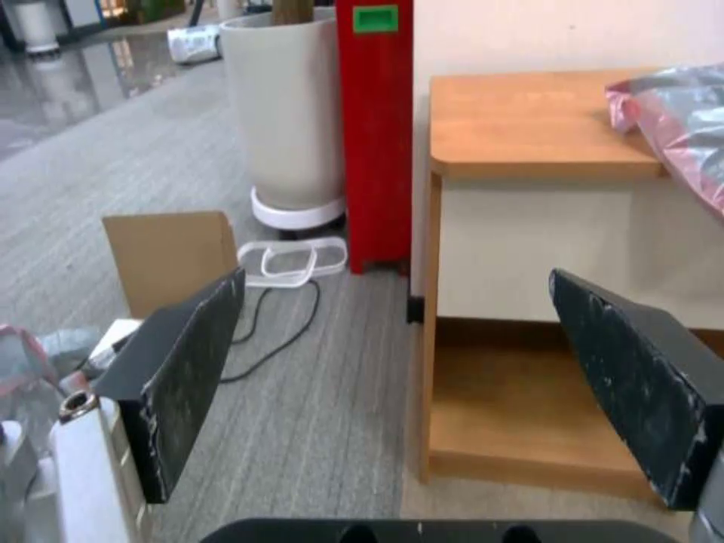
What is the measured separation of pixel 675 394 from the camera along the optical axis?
74mm

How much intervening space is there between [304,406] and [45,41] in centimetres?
559.7

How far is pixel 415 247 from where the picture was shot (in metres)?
0.834

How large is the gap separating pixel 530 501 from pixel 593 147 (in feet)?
1.419

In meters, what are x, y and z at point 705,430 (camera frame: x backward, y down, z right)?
(-0.069, 0.023, 0.065)

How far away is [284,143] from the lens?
1016 mm

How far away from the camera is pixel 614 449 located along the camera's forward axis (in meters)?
0.573

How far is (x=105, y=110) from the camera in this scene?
2580 mm

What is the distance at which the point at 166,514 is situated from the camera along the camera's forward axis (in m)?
0.624

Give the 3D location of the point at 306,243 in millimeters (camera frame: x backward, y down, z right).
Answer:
(-1143, -64, -171)

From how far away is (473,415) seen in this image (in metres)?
0.628

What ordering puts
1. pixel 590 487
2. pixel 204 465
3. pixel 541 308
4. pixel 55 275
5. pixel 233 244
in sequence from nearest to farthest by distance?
pixel 541 308, pixel 590 487, pixel 204 465, pixel 233 244, pixel 55 275

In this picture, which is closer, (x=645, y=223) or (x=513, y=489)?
(x=645, y=223)

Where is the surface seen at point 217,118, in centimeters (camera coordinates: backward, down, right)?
(-225.8, -70.1, -88.6)

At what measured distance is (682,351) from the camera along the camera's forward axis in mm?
79

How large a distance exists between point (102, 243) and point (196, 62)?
2.847m

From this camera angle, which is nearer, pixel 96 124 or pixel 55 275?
pixel 55 275

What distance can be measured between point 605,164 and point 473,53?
0.373m

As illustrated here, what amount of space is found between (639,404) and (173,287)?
1000 mm

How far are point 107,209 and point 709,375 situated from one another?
5.855 ft

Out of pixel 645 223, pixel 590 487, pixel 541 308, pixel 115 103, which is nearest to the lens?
pixel 645 223

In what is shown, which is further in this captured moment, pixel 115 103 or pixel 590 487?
pixel 115 103

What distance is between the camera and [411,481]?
2.064 feet
